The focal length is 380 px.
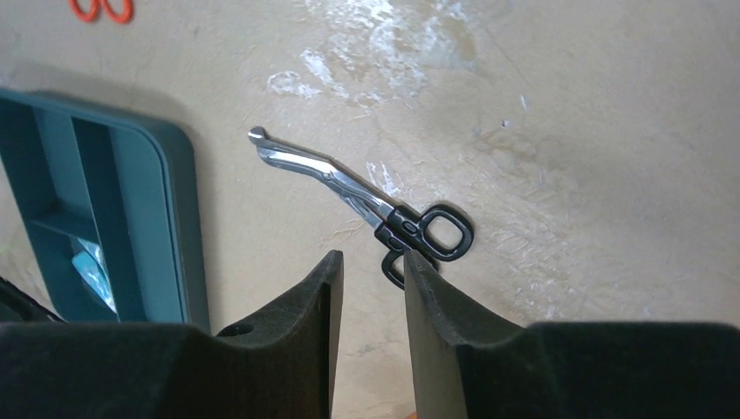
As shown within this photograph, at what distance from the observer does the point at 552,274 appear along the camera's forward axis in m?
0.211

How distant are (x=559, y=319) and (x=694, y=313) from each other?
2.53 inches

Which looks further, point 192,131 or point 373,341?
point 373,341

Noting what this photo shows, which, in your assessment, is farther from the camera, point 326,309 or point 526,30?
point 526,30

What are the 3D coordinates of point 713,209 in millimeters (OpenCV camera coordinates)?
(155, -3, 173)

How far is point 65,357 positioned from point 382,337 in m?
0.251

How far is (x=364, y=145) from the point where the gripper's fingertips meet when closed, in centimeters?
8.5

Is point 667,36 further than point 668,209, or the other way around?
point 668,209

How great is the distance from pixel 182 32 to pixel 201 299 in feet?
0.644

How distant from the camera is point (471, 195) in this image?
0.206m

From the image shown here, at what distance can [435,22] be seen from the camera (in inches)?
6.97

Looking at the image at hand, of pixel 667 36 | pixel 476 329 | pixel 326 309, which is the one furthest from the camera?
pixel 667 36

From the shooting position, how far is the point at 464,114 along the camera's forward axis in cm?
19.0

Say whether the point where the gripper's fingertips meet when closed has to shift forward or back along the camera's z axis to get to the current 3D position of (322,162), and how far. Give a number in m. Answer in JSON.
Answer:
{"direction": "forward", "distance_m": 0.074}

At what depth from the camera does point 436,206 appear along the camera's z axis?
0.213 metres

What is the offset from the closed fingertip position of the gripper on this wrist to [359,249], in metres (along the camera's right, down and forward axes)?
(-0.010, 0.006, 0.095)

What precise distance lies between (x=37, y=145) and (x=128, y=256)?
0.109 metres

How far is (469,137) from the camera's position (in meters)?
0.194

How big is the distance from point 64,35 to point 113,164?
0.088 m

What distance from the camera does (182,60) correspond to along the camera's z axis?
22.8 centimetres

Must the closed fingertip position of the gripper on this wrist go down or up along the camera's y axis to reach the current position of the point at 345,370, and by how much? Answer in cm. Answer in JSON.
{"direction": "down", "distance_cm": 10.6}

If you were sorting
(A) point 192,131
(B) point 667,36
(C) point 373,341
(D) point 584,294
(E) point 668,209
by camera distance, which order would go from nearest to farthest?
(B) point 667,36, (E) point 668,209, (D) point 584,294, (A) point 192,131, (C) point 373,341

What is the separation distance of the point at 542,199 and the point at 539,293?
0.059 m

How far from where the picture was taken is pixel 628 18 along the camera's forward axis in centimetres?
15.4

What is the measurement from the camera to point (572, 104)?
0.569ft

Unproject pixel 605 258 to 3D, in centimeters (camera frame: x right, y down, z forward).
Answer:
(12.0, 2.3, 19.8)

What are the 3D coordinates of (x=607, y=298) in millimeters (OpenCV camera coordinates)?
(126, 45, 206)
